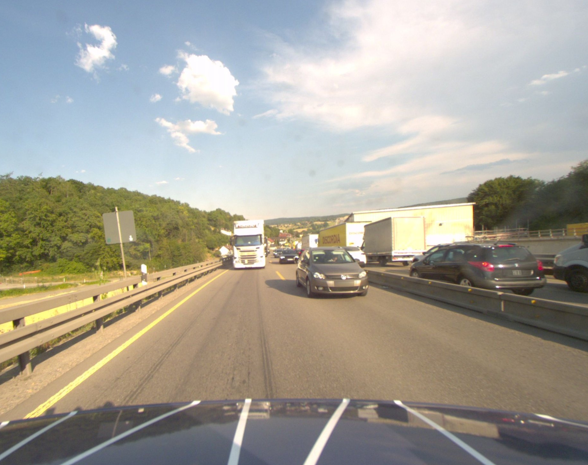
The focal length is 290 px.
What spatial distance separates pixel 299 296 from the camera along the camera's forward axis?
394 inches

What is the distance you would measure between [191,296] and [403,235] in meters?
15.1

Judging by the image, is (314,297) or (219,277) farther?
(219,277)

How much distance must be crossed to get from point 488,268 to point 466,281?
7.29 ft

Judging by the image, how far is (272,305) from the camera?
333 inches

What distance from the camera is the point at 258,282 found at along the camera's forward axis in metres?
14.2

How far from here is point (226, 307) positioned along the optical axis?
8.18m

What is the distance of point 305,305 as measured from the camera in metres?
8.42

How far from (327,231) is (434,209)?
127ft

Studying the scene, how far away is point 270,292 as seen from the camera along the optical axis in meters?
11.0

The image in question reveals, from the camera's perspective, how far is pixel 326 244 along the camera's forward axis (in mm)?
39013

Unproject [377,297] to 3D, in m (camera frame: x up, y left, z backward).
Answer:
(-2.11, -2.59, -9.81)

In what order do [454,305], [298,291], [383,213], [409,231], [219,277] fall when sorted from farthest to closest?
[383,213] > [409,231] > [219,277] > [298,291] > [454,305]

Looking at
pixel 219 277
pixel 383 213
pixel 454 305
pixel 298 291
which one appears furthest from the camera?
pixel 383 213

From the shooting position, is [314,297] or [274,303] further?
[314,297]

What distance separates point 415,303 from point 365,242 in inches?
648

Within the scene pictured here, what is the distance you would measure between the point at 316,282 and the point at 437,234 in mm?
65293

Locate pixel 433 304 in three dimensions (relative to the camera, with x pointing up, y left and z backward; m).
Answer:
(-1.95, -3.63, -8.41)

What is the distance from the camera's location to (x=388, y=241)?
21045mm

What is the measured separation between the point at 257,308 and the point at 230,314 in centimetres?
101

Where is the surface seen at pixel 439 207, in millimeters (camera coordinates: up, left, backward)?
(4940, -29697, -67652)

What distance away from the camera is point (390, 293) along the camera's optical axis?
34.6 feet
